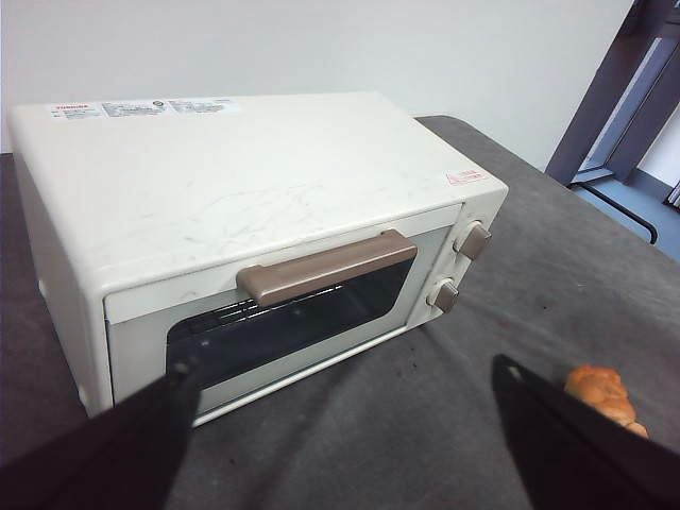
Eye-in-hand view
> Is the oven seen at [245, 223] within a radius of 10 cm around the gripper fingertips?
no
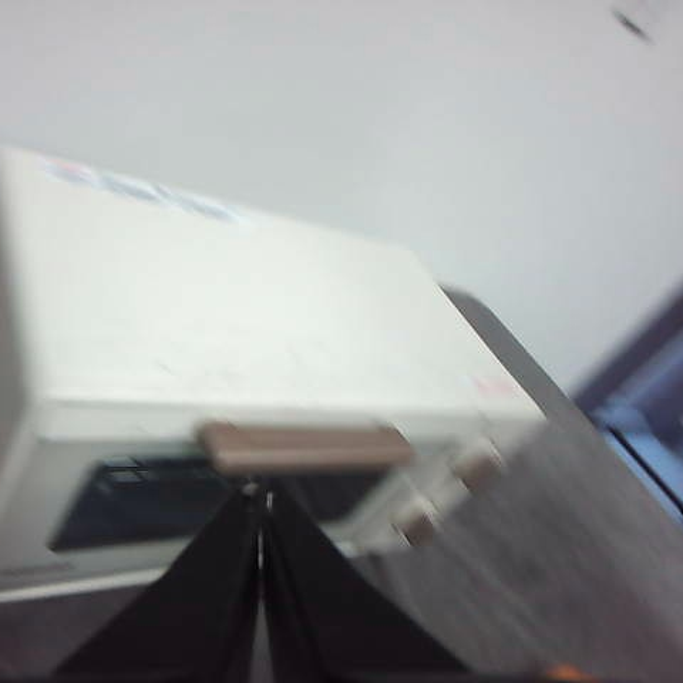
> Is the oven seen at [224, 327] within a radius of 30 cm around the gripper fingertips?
yes
